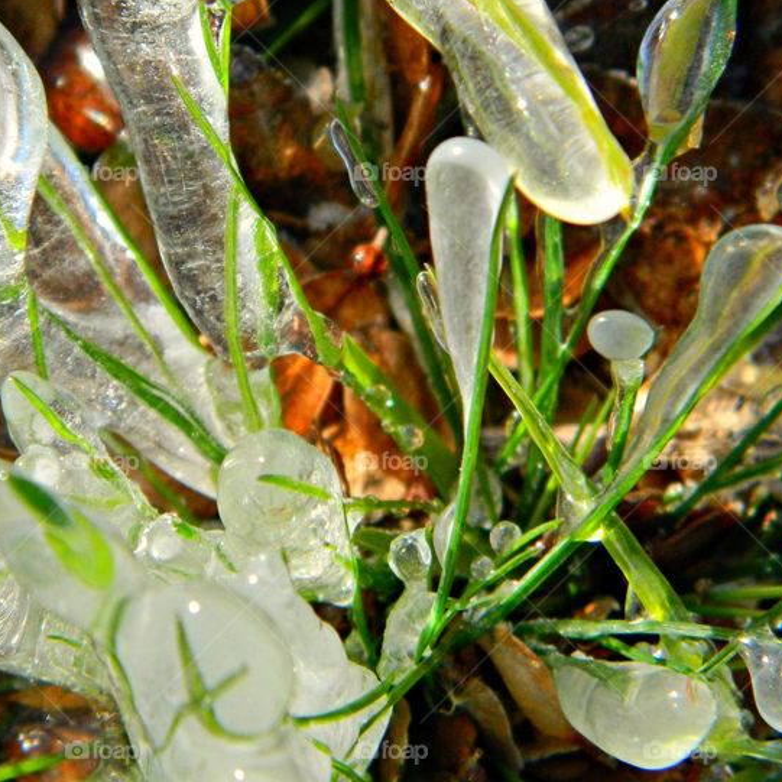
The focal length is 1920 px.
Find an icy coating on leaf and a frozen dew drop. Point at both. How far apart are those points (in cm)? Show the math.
Icy coating on leaf: pixel (9, 197), depth ~ 13.4 cm
Frozen dew drop: pixel (288, 509), depth ~ 12.5 cm
Offset across the image ~ 2.9 cm
Depth offset = 13.4 - 12.5 = 0.9 cm
Total distance = sqrt(offset across the image**2 + depth offset**2) = sqrt(2.9**2 + 0.9**2) = 3.0 cm
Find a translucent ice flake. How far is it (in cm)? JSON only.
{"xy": [171, 78], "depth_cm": 13.7}
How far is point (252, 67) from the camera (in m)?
0.17
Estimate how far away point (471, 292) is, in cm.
12.0
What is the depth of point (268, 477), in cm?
12.3
